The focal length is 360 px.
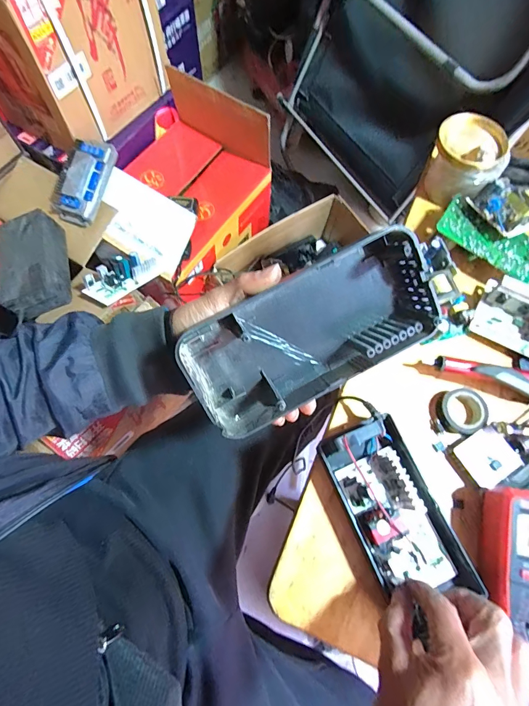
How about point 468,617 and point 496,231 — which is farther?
point 496,231

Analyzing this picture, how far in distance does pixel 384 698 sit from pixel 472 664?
0.213 ft

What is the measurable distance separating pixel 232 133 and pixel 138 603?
0.881 metres

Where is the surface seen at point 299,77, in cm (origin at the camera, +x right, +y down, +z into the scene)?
(9.3, -72.1, 95.6)

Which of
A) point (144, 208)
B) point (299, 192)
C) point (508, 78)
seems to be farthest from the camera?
point (299, 192)

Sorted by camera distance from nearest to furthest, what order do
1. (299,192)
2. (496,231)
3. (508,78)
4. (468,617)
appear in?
1. (468,617)
2. (496,231)
3. (508,78)
4. (299,192)

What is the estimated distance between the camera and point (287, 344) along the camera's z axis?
330mm

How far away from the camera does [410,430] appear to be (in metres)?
0.403

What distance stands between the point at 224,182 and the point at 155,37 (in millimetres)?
325

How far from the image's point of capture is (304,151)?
46.08 inches

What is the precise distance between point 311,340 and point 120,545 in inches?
12.01

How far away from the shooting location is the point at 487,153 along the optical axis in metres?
0.438

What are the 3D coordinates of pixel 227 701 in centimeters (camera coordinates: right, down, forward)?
(-4.2, 39.7, 41.6)

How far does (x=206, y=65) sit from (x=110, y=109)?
783 mm

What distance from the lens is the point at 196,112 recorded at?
2.679ft

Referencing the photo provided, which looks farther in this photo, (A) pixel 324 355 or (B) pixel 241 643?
(B) pixel 241 643

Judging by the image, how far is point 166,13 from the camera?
998 mm

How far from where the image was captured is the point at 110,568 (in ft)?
1.233

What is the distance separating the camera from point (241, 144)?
0.842m

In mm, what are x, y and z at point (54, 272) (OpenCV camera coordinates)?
(-397, -152, 690)

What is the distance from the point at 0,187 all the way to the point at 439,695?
1067 millimetres

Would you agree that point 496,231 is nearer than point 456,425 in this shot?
No

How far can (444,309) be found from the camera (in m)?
0.440
